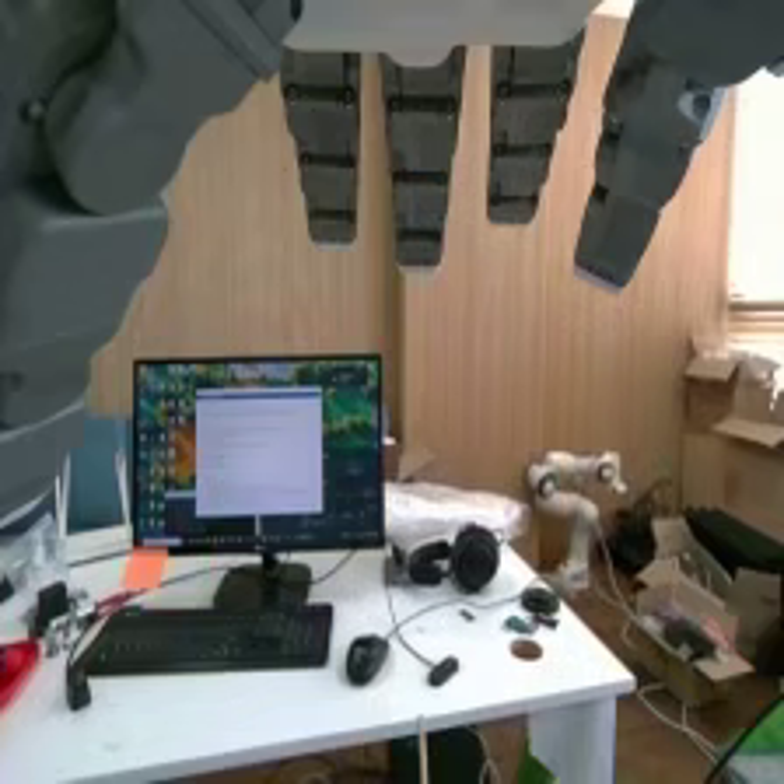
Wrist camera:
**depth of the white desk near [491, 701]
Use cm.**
The range from the camera to the white desk near [491, 701] is 76.5 cm.

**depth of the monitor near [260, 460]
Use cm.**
The range from the camera to the monitor near [260, 460] is 103.4 cm.

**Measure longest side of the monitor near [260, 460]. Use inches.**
The real-world length of the monitor near [260, 460] comes to approximately 20.9 in.

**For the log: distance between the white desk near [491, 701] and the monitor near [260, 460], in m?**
Measured point to point, the white desk near [491, 701] and the monitor near [260, 460] are 0.583 m apart.

